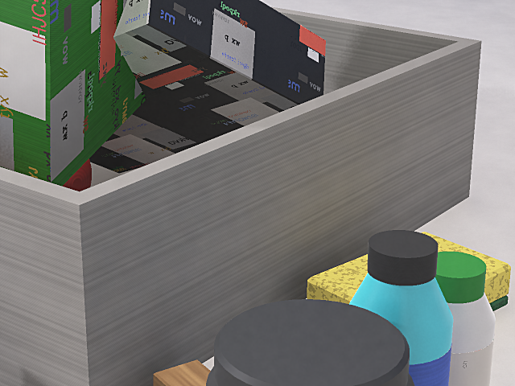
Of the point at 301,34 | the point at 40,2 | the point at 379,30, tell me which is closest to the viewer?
the point at 40,2

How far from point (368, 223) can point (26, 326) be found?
258 millimetres

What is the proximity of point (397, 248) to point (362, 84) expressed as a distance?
9.18 inches

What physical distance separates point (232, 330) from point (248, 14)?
31.1 centimetres

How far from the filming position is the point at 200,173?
0.574 m

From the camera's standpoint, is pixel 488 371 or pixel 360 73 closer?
pixel 488 371

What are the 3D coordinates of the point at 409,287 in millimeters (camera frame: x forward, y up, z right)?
(477, -40, 65)

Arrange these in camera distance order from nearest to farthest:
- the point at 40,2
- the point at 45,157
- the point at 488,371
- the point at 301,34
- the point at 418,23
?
the point at 488,371 < the point at 40,2 < the point at 45,157 < the point at 301,34 < the point at 418,23

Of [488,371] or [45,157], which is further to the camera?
[45,157]

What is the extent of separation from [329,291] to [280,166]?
0.251 feet

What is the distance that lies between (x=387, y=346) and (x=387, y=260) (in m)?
0.048

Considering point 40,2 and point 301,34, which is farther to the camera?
point 301,34

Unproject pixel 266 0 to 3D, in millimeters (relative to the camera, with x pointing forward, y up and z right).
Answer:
(1524, 261, 13)

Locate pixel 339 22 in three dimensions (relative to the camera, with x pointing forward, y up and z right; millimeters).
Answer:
(859, 131, 63)

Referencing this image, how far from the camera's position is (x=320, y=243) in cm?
68.7

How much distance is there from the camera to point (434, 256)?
0.479 meters

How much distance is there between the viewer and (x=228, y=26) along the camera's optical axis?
0.694 m

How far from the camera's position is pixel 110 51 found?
661 millimetres

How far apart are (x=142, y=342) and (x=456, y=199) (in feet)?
1.125

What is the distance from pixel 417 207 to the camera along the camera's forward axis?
782 mm

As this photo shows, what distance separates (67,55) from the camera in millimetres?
609

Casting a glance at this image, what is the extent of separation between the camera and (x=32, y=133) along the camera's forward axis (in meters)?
0.627

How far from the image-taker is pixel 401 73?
72.1cm
